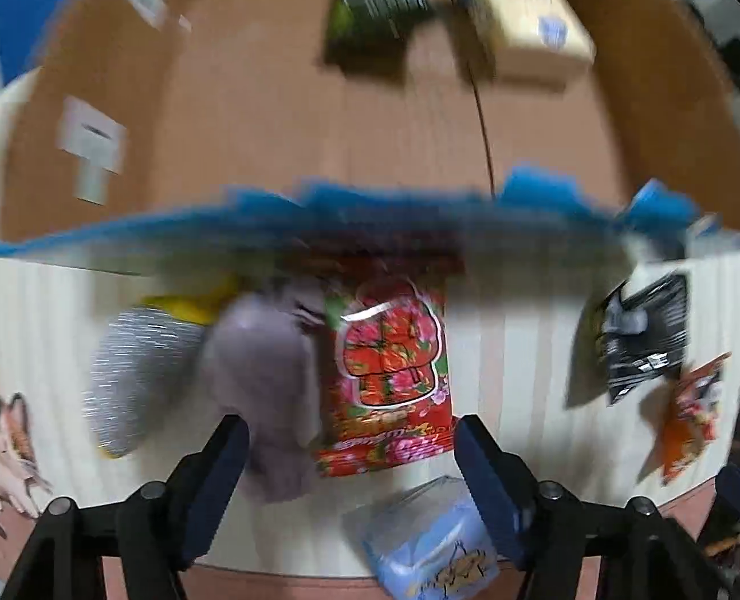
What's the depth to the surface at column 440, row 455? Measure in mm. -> About 176 millimetres
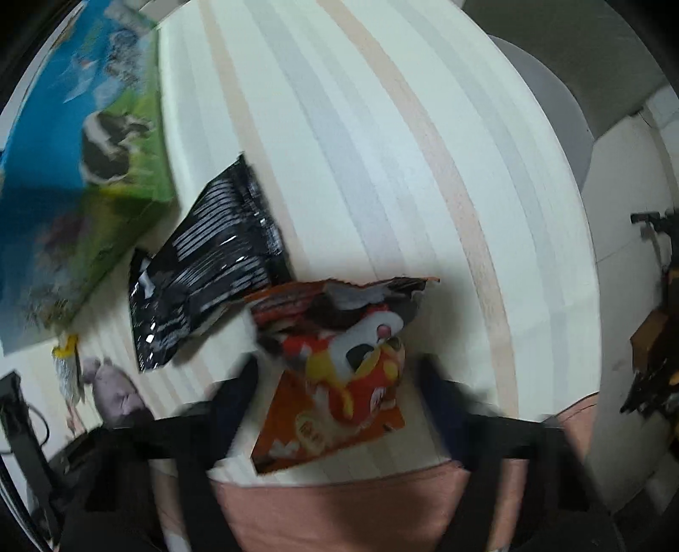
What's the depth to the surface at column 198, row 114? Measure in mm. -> About 123 millimetres
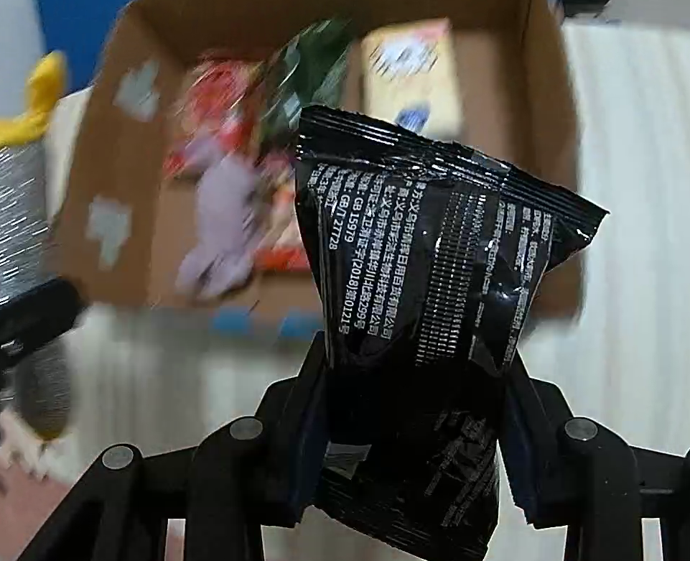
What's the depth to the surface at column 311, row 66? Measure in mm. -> About 298 millimetres
